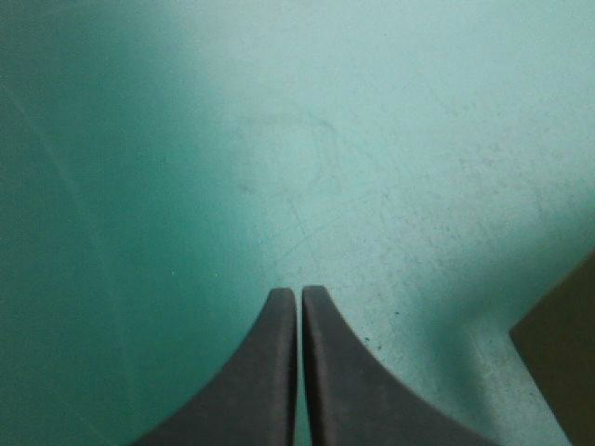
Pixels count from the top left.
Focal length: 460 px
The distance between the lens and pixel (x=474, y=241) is 36.0 centimeters.
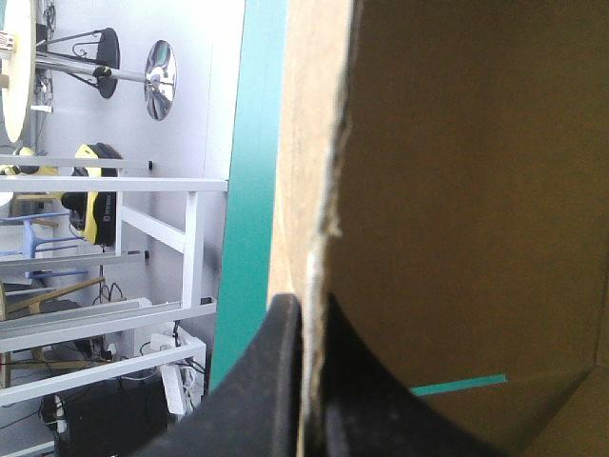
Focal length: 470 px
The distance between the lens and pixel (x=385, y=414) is 6.7 centimeters.
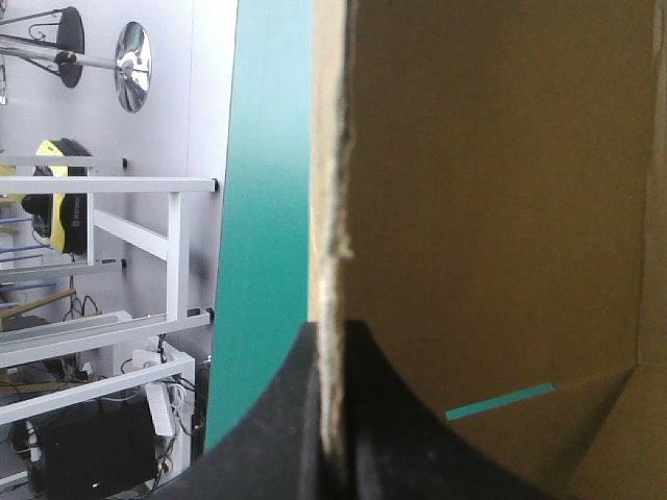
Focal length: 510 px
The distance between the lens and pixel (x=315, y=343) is 10.3 centimeters.
